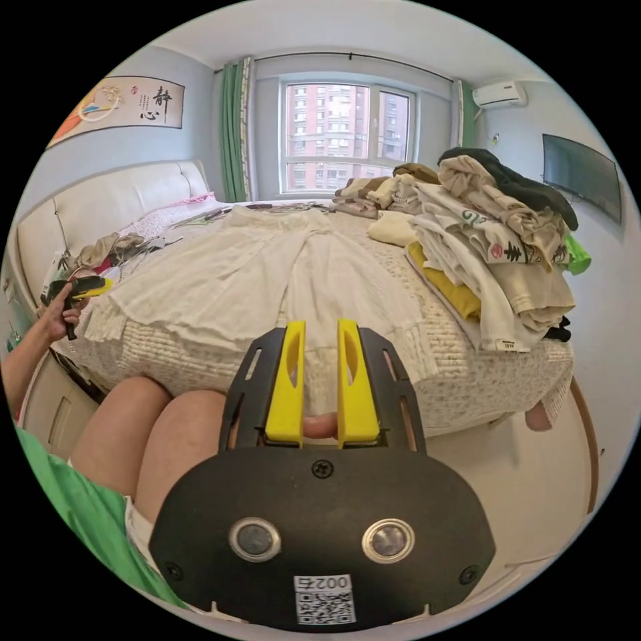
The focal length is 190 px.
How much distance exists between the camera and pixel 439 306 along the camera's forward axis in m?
0.329

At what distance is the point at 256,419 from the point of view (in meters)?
0.062

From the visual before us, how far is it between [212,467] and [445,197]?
0.530 m

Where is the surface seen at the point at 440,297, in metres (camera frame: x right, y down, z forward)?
(0.252, -0.060, 0.355)

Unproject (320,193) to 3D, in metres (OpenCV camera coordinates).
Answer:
(-0.046, -2.061, 2.517)

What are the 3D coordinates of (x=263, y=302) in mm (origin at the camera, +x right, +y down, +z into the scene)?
(-108, -41, 329)

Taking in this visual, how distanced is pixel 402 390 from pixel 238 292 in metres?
0.363

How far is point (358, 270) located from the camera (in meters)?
0.426

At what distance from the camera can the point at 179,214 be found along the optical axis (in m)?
1.286

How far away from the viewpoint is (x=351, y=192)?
3.294 ft

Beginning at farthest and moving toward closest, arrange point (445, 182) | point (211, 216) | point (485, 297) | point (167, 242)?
point (211, 216), point (167, 242), point (445, 182), point (485, 297)

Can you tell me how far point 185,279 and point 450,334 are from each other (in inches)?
23.38

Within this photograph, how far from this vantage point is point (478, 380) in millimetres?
266

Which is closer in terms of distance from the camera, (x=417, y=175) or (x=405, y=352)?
(x=405, y=352)

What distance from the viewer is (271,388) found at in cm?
7.4

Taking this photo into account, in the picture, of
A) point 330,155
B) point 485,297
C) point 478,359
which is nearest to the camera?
point 485,297

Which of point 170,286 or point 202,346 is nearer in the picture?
point 202,346

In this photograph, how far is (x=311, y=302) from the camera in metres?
0.333

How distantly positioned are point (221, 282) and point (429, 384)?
47.5 centimetres

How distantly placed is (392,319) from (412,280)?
0.582ft

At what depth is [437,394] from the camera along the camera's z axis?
0.285 metres

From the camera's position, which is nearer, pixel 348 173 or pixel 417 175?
pixel 417 175

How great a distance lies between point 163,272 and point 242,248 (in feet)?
0.887
